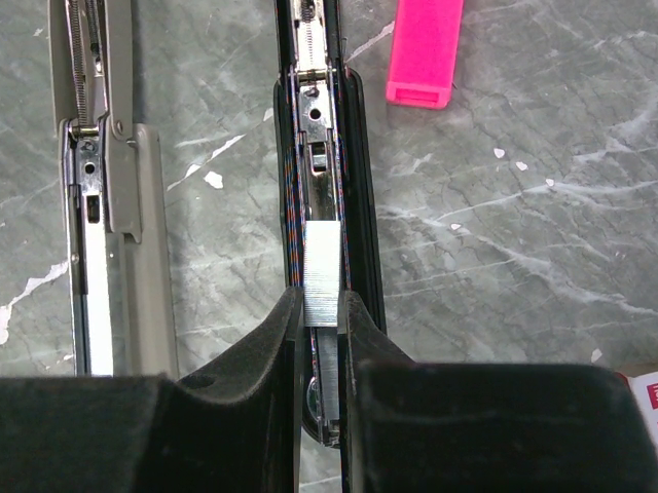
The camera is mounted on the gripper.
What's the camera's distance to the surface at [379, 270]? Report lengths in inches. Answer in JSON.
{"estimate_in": 7.2}
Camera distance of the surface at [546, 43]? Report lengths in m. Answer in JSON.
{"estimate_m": 0.179}
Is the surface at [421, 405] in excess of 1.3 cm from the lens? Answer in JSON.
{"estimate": true}
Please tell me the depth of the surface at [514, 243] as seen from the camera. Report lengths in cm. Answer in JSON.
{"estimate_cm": 18.3}
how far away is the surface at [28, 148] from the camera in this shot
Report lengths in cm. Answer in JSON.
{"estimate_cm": 20.5}
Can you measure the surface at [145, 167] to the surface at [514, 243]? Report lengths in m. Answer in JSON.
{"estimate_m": 0.158}
